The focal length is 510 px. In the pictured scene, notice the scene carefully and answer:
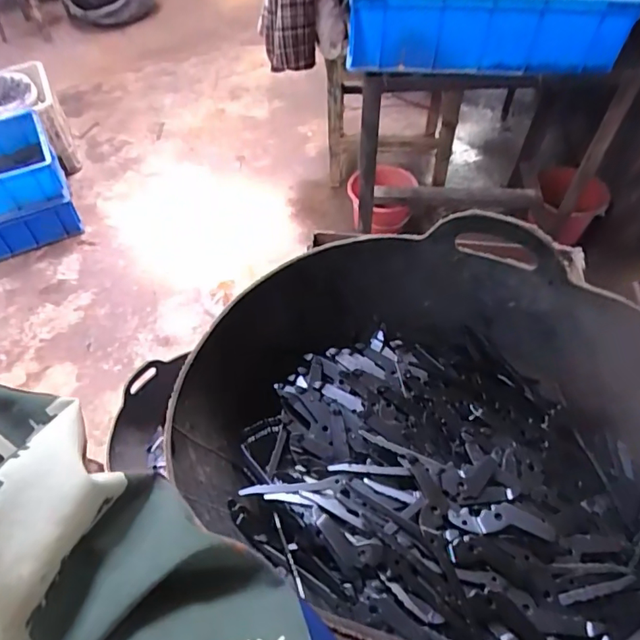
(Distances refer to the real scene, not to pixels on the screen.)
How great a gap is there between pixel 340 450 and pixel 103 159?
7.352ft

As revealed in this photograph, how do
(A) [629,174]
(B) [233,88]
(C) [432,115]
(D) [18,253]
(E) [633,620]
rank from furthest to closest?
1. (B) [233,88]
2. (C) [432,115]
3. (D) [18,253]
4. (A) [629,174]
5. (E) [633,620]

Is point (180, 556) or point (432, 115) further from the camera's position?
point (432, 115)

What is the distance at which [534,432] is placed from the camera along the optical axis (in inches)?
19.07

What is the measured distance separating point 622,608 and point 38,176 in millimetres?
1869

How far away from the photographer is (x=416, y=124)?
206.0 centimetres

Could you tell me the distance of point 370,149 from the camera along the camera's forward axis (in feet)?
4.269

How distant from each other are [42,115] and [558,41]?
5.840 ft

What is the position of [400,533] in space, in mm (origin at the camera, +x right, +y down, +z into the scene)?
(61, 166, 394)

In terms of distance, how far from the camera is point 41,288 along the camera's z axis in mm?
1674

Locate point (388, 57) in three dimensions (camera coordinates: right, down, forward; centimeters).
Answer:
(13.2, -52.0, 103.7)

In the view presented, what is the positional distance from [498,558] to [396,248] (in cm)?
28.9

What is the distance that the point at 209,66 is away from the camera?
8.423 ft

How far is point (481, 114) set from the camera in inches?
84.15

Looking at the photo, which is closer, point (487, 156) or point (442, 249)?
point (442, 249)

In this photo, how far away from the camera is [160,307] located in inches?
62.56

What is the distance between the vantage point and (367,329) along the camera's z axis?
0.589m

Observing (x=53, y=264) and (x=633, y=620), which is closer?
(x=633, y=620)

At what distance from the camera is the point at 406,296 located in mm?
560

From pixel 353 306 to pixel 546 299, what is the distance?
0.620 ft

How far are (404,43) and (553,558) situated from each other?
0.923m

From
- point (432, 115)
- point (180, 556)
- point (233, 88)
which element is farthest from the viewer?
point (233, 88)

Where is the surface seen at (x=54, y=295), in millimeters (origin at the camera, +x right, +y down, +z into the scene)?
(-888, -80, 1641)
